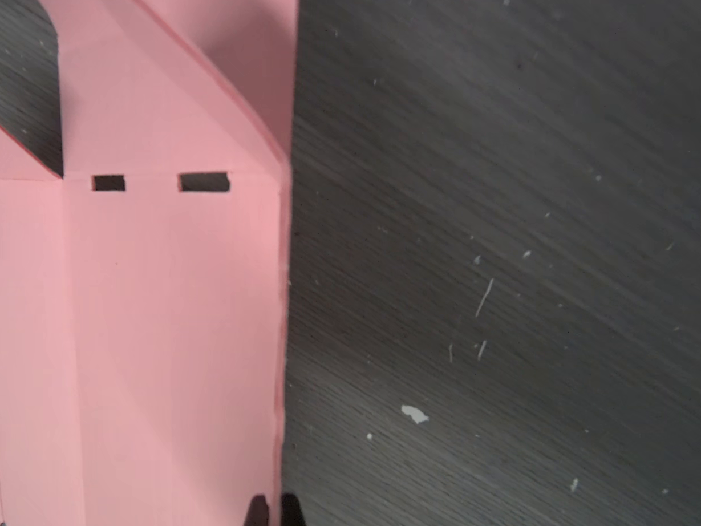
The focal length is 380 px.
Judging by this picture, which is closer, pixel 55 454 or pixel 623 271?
pixel 55 454

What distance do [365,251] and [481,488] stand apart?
116mm

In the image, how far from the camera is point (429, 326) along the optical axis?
0.177 m

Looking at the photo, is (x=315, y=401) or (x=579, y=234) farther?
(x=579, y=234)

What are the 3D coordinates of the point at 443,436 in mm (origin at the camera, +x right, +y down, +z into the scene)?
(40, 74, 180)

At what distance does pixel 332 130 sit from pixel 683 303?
0.169m

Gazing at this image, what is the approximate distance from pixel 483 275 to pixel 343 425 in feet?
0.287

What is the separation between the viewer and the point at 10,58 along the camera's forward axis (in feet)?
0.451

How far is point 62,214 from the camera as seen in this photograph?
5.26 inches

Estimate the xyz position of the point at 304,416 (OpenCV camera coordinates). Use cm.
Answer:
(-2.2, 6.5, 16.7)

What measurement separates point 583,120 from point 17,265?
0.785 ft

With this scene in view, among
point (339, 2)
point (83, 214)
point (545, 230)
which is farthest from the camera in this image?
point (545, 230)

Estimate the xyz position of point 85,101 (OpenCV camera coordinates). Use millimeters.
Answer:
(-97, -56, 129)

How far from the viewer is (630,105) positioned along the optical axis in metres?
0.192

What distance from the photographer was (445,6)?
175mm

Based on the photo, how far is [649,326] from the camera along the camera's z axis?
19.7cm

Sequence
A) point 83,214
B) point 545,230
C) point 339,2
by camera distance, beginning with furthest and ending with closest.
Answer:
point 545,230 → point 339,2 → point 83,214

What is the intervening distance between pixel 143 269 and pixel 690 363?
0.236 meters

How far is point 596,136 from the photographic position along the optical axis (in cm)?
18.9

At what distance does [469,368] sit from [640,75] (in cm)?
13.3

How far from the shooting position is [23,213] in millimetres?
131

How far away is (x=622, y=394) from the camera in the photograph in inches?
7.69
